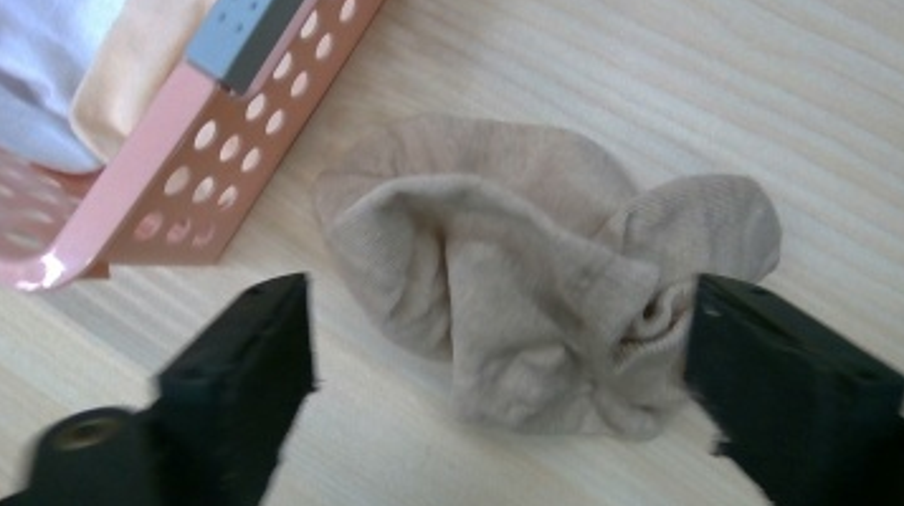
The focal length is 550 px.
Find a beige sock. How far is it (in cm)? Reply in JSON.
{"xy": [517, 266], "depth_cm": 17.0}
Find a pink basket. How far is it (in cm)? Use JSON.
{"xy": [41, 226], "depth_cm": 15.2}
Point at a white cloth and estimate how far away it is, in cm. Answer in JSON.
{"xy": [11, 24], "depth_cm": 19.0}
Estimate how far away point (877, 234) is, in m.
0.186
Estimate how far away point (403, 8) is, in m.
0.203
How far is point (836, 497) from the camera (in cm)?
6.6
